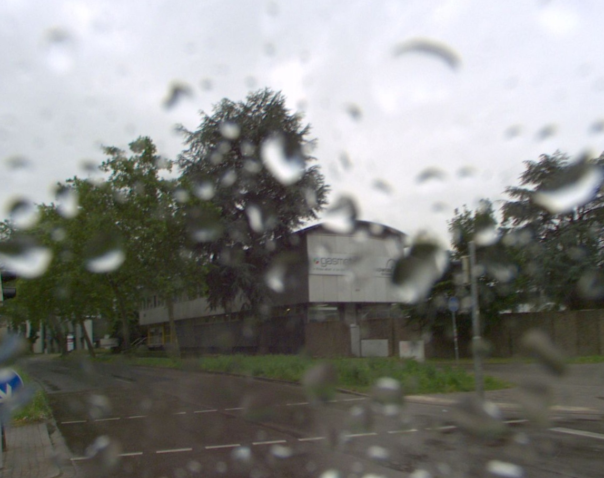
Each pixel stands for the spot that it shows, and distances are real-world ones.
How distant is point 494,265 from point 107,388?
21323mm

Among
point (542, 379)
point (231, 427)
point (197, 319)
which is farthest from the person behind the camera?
point (197, 319)

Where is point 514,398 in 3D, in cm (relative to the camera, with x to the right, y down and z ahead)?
(463, 343, 1092)

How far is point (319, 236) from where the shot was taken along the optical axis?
36257mm

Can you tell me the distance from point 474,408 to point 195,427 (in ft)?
17.7

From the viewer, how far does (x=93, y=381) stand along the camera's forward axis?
654cm

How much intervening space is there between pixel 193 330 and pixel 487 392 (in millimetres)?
45139

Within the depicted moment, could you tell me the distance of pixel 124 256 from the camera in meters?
28.4

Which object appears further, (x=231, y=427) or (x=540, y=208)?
(x=540, y=208)

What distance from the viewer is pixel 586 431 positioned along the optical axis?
23.7 feet

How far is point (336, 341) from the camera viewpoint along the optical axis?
33147 millimetres

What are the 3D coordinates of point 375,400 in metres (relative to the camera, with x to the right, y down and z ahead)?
(1.74, 3.82, 11.93)

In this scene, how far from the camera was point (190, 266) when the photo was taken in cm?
2806

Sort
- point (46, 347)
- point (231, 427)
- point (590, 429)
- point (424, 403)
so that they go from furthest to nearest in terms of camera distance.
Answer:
point (424, 403) → point (231, 427) → point (590, 429) → point (46, 347)

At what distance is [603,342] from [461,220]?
905 centimetres

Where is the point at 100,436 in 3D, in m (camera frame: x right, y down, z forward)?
(-2.64, 2.52, 6.24)

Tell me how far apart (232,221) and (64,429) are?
88.1 feet

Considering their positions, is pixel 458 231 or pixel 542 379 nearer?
pixel 542 379

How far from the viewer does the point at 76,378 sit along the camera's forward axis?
638 cm

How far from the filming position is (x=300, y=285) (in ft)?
118

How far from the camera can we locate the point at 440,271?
2570 cm

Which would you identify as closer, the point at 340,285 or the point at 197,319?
the point at 340,285

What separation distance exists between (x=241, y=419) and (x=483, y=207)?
822 inches
